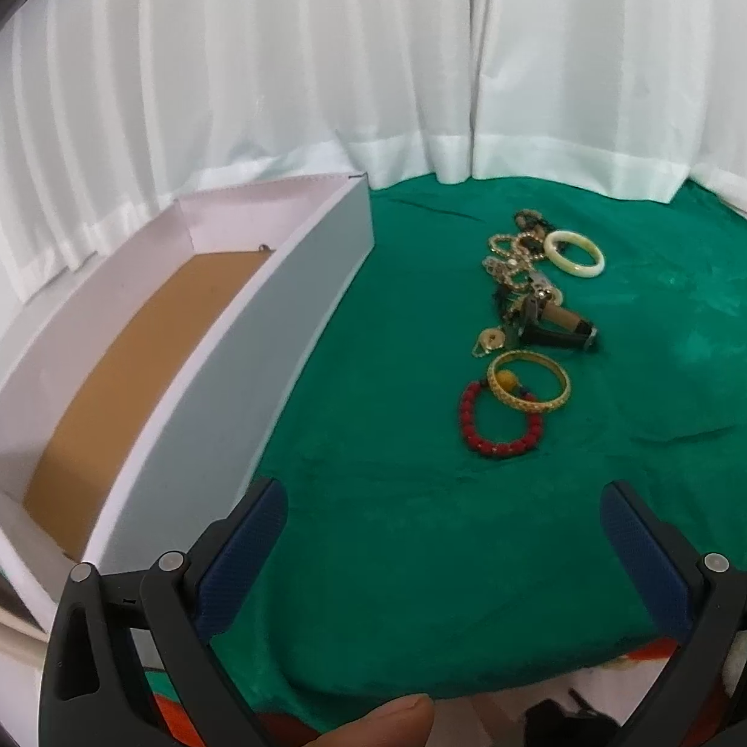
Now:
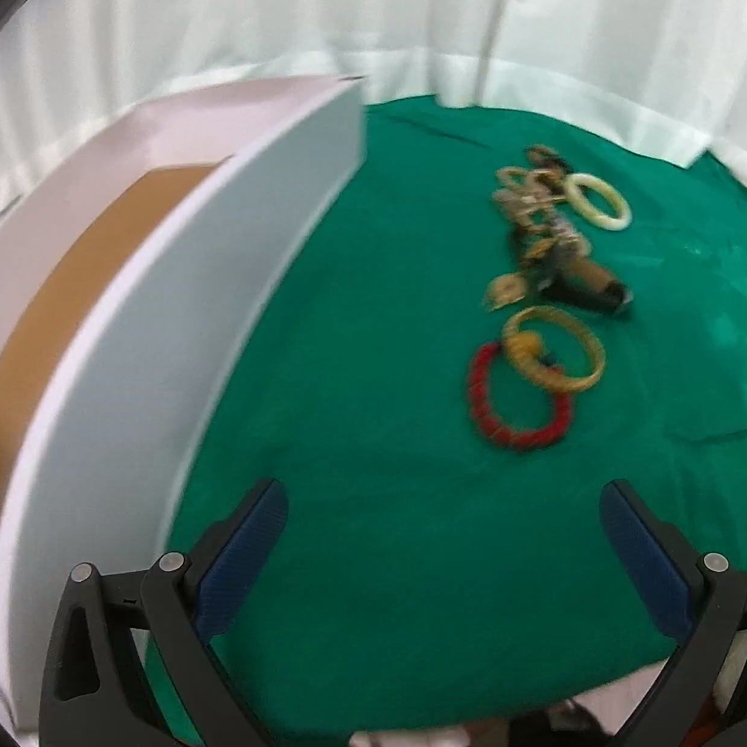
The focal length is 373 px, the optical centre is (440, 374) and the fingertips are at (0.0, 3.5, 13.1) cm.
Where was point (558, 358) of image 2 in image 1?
[530, 388]
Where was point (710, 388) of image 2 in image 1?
[678, 397]
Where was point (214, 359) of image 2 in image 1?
[267, 406]
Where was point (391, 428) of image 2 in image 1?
[400, 448]
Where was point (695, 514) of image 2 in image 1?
[664, 505]
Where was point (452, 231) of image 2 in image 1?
[449, 297]
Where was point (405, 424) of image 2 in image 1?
[411, 444]
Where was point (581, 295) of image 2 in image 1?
[554, 337]
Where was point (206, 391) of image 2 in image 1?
[261, 429]
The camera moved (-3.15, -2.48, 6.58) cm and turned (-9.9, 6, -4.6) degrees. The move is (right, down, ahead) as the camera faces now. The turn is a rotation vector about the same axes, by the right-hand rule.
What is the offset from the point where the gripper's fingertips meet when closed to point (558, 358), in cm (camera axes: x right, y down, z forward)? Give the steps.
Match in image 1: (530, 388)
Lens distortion: small
Without the rotation = (530, 388) rotated by (9.9, -6, 4.6) degrees = (491, 329)
Disparity in x = 491 − 558 = -67 px
Pixels from centre = 491 − 440 = 51 px
Depth = (focal length × move right − pixels from centre × move ahead) / disparity = (373 × (-3.15) − 51 × 6.58) / (-67) = (-1174.95 − 335.58) / (-67) = -1510.53 / (-67) = 22.5 cm
Right of the camera ≈ 7.4 cm
Down from the camera ≈ -1.0 cm
From the fingertips = (right, down, depth) − fingertips = (7.4, -1.0, 22.5) − (0.0, 3.5, 13.1) = (7.4, -4.5, 9.4) cm
Would the fingertips close on that exact spot? no
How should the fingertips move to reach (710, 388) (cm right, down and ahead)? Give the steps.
Match in image 1: (678, 397)
Lens distortion: too large to triangulate
Depth by eye ≈ 23.6 cm
Right of the camera ≈ 21.2 cm
Down from the camera ≈ 1.1 cm
From the fingertips = (right, down, depth) − fingertips = (21.2, 1.1, 23.6) − (0.0, 3.5, 13.1) = (21.2, -2.4, 10.5) cm
Would the fingertips close on that exact spot? no
